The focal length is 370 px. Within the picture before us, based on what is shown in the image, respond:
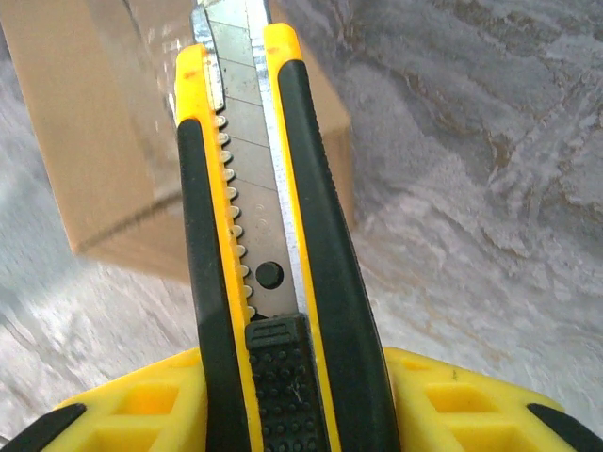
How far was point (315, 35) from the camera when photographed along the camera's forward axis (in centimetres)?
36.9

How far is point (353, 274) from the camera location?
0.228ft

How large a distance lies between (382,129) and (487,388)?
0.949 ft

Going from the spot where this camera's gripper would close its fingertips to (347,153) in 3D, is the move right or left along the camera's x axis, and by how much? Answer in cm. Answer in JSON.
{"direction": "right", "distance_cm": 2.0}

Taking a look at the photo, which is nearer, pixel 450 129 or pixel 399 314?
pixel 399 314

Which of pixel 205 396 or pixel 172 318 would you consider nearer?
pixel 205 396

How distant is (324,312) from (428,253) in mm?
245

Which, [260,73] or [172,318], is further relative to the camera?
[172,318]

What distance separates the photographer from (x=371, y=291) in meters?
0.29

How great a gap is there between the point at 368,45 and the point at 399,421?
0.36 m

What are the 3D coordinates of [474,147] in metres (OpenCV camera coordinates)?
(0.147, -0.068, 0.313)

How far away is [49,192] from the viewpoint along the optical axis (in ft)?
1.19

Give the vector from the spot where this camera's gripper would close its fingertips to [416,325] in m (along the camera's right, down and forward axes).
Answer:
(0.086, 0.040, 0.188)

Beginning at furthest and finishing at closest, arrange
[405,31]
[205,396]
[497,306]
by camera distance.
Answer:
[405,31]
[497,306]
[205,396]

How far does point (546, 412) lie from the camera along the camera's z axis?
0.06m

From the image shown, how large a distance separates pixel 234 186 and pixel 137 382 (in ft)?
0.14

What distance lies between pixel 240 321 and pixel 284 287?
1.1 cm

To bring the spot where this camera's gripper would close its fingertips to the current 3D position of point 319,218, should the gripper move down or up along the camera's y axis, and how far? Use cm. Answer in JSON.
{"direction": "up", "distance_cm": 3.7}

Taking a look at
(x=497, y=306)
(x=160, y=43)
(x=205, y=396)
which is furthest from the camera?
(x=497, y=306)

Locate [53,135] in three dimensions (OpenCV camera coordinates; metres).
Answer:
(-0.118, -0.043, 0.172)

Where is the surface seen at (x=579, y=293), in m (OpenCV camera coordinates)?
(0.206, 0.050, 0.270)

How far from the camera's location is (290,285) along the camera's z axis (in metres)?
0.07

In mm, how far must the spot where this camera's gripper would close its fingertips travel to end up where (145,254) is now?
121

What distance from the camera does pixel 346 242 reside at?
7.1 centimetres

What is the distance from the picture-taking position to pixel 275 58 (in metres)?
0.08

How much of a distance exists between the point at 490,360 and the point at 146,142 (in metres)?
0.27

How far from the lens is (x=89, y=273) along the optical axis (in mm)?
332
